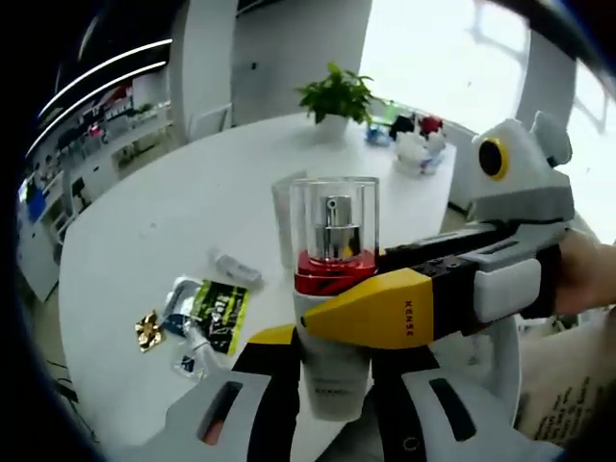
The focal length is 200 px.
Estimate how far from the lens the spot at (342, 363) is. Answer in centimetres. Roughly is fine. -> 9 centimeters.
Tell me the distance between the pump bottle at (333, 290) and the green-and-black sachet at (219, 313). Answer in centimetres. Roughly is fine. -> 28 centimeters.
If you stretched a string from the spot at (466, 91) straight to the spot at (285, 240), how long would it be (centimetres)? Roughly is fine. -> 222 centimeters.
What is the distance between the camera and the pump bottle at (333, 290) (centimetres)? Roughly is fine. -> 9 centimeters.
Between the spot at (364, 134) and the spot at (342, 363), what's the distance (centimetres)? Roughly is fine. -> 118 centimeters.
